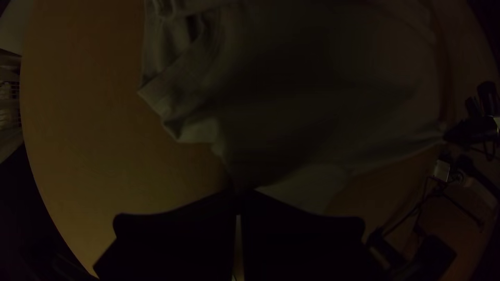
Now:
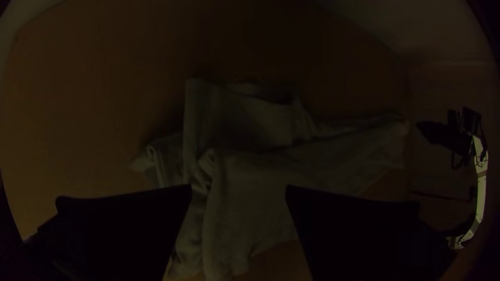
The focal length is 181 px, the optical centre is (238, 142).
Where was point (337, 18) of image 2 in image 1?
out of view
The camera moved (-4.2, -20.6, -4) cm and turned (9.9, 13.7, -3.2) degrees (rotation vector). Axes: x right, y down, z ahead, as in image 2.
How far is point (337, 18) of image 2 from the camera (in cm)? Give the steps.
Same point in image 1: out of view, so can't triangulate
Depth ≈ 30.2 cm
